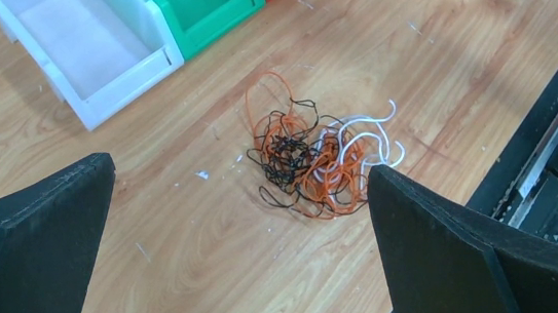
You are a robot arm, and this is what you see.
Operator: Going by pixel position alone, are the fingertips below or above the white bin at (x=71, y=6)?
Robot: below
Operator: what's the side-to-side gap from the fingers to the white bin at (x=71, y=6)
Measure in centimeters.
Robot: left by 19.6 centimeters
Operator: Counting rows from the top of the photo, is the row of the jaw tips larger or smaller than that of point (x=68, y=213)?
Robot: smaller
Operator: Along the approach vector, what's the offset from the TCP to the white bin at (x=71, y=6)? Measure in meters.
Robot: 0.326 meters
